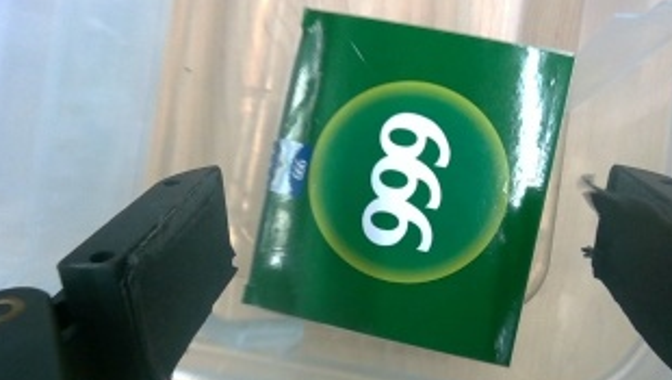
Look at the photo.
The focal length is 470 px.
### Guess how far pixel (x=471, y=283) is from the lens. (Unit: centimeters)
approx. 12.8 centimeters

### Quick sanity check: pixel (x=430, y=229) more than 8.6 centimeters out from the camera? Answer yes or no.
yes

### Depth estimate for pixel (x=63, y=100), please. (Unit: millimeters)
approx. 242 millimeters

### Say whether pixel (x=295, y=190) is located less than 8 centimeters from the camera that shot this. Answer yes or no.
no

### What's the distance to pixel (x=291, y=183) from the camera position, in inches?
approx. 5.5 inches

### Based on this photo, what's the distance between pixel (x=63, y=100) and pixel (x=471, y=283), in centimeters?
approx. 21.5 centimeters

